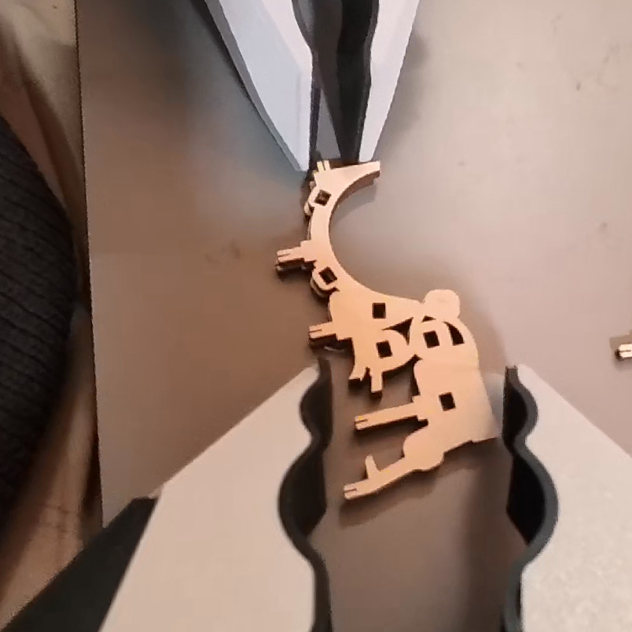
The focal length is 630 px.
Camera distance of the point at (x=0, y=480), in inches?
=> 8.4
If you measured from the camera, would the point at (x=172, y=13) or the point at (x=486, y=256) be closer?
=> point at (x=486, y=256)
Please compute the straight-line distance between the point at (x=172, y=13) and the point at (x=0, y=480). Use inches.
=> 5.9
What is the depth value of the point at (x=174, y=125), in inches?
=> 7.7
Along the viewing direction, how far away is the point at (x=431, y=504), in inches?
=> 5.6
